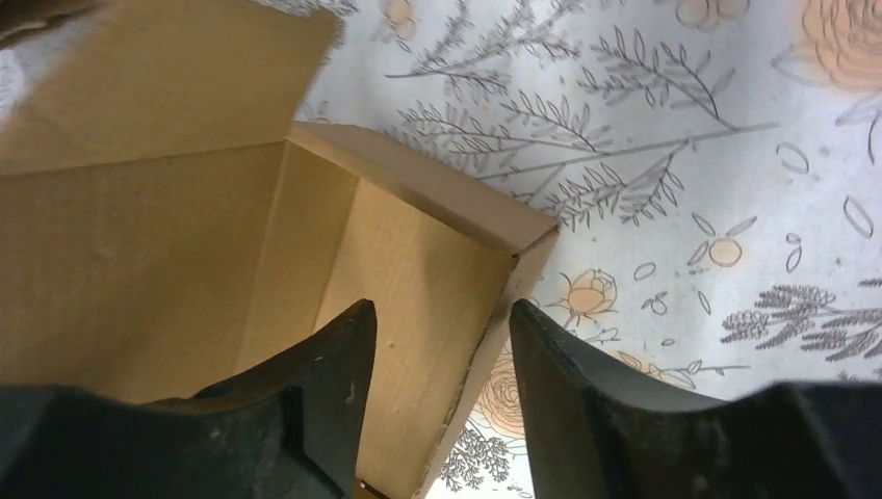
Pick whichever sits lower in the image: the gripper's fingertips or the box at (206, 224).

The gripper's fingertips

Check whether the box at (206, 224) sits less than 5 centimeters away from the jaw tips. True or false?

False

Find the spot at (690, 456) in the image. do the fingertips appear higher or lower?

Higher

